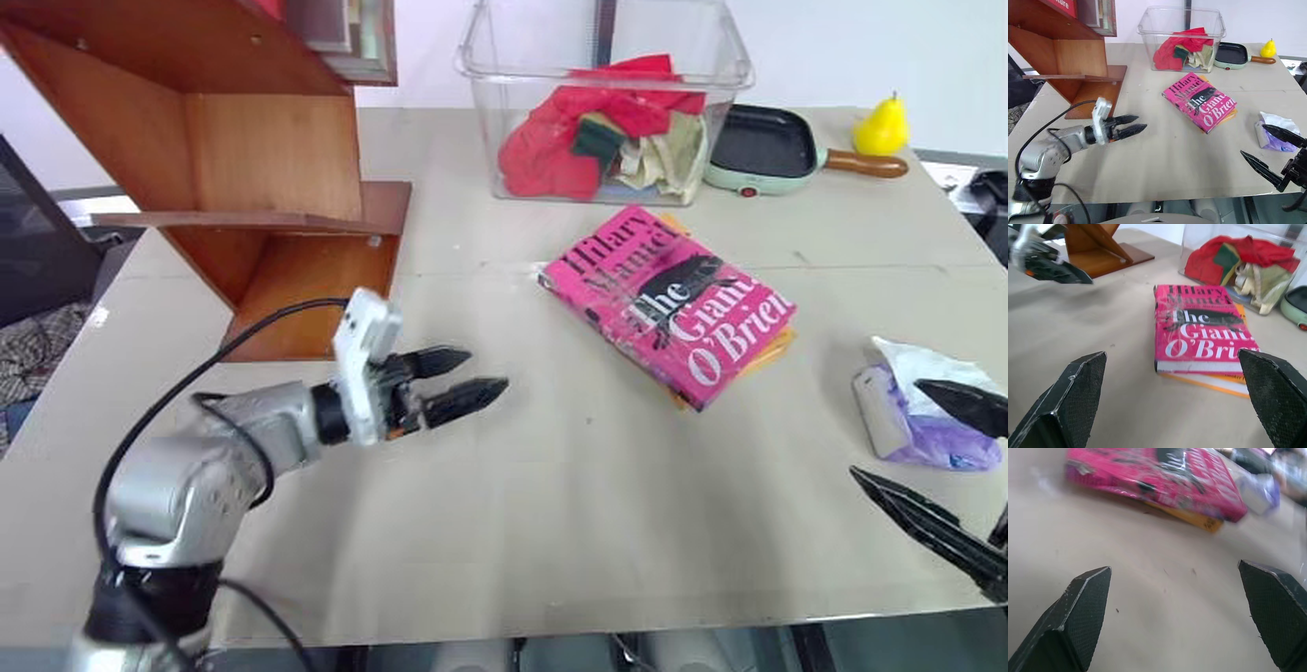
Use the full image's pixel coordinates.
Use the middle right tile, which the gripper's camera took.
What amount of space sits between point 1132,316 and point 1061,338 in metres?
0.146

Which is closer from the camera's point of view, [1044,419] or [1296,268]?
[1044,419]

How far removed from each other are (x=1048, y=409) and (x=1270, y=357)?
86 mm

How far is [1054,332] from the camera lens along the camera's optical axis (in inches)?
13.37

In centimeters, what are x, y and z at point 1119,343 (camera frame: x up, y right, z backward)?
(-1.3, -6.4, -33.6)

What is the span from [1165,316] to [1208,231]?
0.929ft

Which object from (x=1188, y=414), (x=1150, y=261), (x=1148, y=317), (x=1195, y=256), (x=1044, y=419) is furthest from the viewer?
(x=1150, y=261)

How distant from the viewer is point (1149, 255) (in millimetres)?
629

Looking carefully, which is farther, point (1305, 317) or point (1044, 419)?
point (1305, 317)

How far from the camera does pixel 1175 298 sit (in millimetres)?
378

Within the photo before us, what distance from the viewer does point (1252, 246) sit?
403 mm

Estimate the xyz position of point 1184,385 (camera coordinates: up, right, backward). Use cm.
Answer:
(-7.6, 4.7, -28.7)

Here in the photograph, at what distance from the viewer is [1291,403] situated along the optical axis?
6.3 centimetres

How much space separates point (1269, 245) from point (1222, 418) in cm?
38.7

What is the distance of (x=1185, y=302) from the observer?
36.7cm

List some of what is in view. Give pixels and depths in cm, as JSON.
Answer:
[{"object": "yellow-orange book", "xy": [1213, 381], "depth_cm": 28.3}]

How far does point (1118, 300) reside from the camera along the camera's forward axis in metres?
0.433

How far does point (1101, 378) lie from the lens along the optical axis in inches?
3.75
